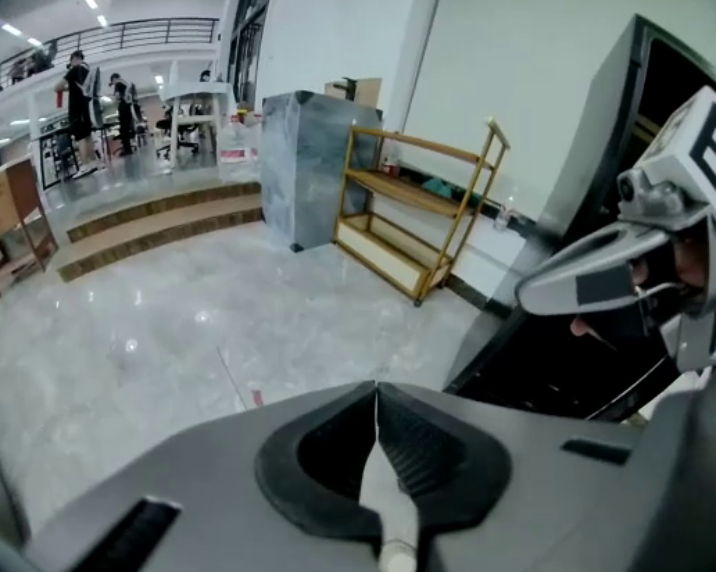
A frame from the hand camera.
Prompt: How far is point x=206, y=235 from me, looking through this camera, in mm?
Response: ~1263 mm

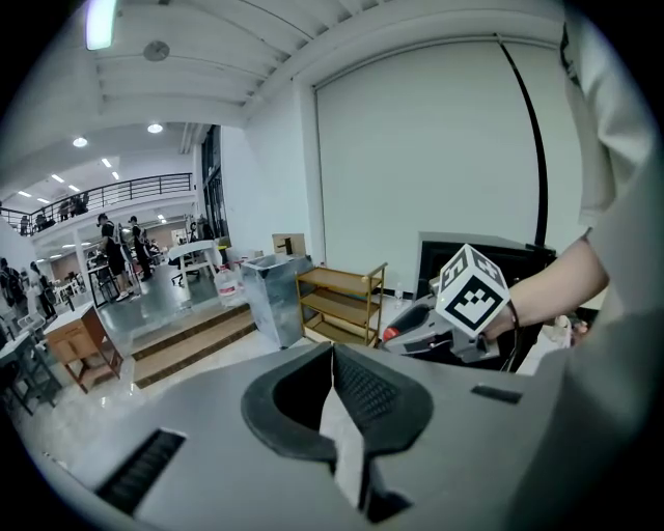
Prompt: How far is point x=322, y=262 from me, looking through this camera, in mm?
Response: ~1637 mm

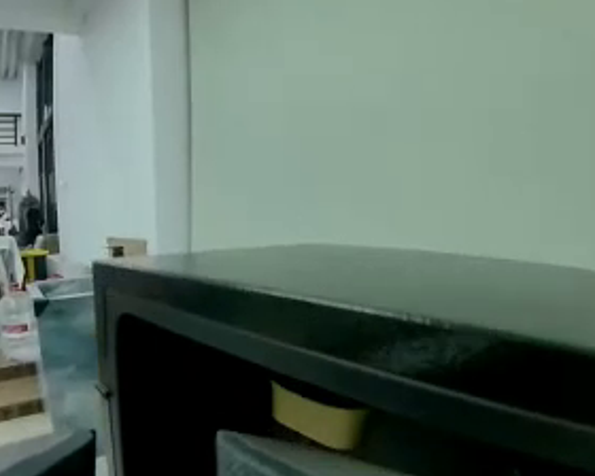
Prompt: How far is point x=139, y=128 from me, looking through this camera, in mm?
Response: ~1384 mm

